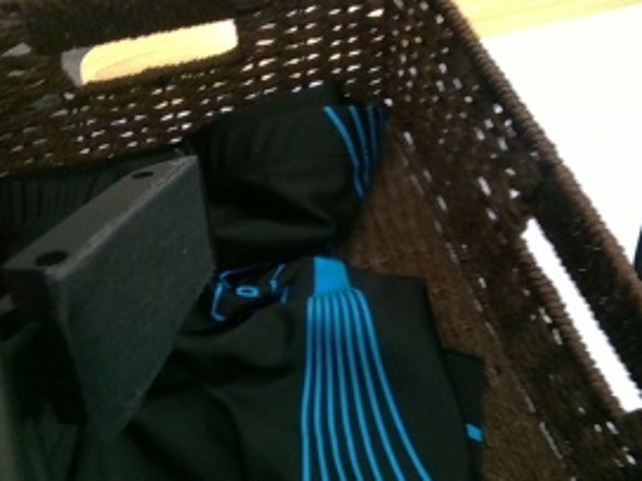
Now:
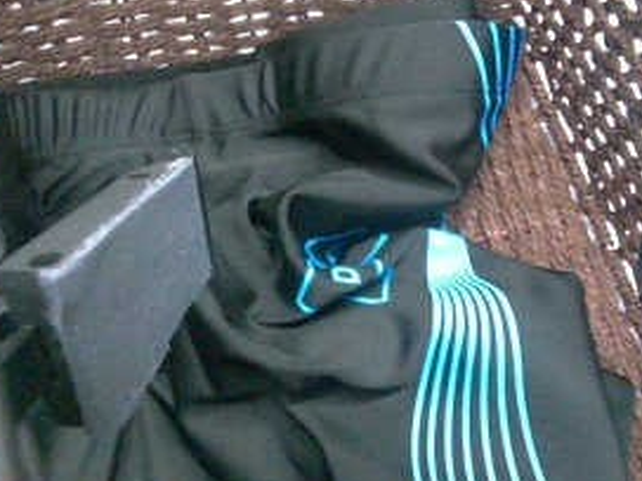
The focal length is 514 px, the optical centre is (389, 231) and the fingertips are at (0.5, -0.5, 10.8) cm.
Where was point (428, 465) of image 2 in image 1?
[314, 424]
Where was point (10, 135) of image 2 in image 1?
out of view
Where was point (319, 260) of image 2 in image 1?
[230, 284]
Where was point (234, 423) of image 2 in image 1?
[168, 410]
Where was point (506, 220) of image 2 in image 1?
[384, 250]
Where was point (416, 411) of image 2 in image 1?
[306, 383]
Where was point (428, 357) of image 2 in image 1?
[308, 341]
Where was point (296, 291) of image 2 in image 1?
[210, 305]
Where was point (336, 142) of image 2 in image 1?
[243, 202]
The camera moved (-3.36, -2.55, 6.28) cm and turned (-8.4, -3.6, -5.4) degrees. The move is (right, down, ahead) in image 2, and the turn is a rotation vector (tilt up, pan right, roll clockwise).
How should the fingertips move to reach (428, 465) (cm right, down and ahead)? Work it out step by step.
In image 1: (314, 424)
Lens distortion: small
With the camera's turn undone = (314, 424) rotated by (8.4, 3.6, 5.4) degrees = (336, 335)
Disparity in y = 335 - 465 = -130 px
Pixels from centre = 335 - 231 = 104 px
Depth = (focal length * move down - pixels from centre * move ahead) / disparity = (514 * (-2.55) - 104 * 6.28) / (-130) = (-1310.7 - 653.12) / (-130) = -1963.82 / (-130) = 15.1 cm
Right of the camera = (x - centre x) * depth / focal length = (428 - 389) * 15.1 / 514 = 1.1 cm
Down from the camera = (y - centre y) * depth / focal length = (465 - 231) * 15.1 / 514 = 6.9 cm
From the fingertips = (right, down, depth) - fingertips = (1.1, 6.9, 15.1) - (0.5, -0.5, 10.8) = (0.6, 7.4, 4.3) cm
Between the fingers? no
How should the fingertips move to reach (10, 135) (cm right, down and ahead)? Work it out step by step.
In image 1: out of view, so can't triangulate
Depth ~ 16.7 cm
Right of the camera ~ -12.5 cm
Down from the camera ~ -3.2 cm
From the fingertips = (right, down, depth) - fingertips = (-12.5, -3.2, 16.7) - (0.5, -0.5, 10.8) = (-13.0, -2.7, 5.9) cm
Between the fingers? no
